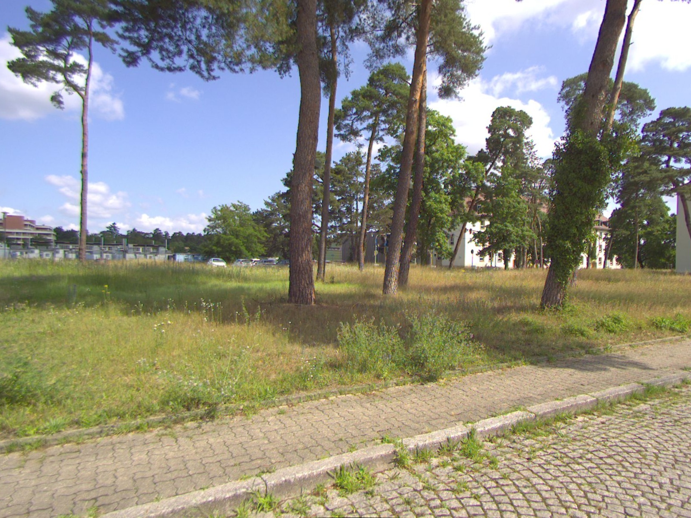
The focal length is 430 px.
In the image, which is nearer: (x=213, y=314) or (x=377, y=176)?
(x=213, y=314)

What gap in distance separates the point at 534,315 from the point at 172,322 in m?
7.50

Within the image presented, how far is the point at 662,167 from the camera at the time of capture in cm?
4353

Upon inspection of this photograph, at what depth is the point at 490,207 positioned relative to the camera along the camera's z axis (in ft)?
174

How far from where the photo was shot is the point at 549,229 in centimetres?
990

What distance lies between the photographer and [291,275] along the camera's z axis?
11002 mm

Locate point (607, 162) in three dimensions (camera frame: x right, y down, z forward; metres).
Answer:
(5.89, -2.08, 9.41)

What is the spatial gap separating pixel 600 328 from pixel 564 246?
2.05 metres

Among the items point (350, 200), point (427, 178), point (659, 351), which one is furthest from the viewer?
point (350, 200)

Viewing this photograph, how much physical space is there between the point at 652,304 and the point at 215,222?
67.2 metres

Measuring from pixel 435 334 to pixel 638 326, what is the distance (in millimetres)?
5431

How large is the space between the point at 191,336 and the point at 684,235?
69.6 meters

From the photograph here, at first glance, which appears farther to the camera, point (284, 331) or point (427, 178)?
point (427, 178)

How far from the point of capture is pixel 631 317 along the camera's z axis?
911cm

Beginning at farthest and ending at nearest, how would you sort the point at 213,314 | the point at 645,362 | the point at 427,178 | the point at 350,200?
the point at 350,200
the point at 427,178
the point at 213,314
the point at 645,362

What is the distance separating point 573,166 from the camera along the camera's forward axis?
9.65m

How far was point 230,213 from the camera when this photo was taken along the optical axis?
2652 inches

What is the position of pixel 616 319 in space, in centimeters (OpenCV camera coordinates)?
(572, 122, 877)

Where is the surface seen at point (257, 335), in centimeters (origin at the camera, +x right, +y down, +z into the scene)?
(-138, 115, 671)

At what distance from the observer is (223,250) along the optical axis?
65.2 m

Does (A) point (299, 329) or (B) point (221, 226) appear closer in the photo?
(A) point (299, 329)

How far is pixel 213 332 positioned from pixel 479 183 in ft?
156

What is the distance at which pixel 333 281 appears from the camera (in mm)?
20622
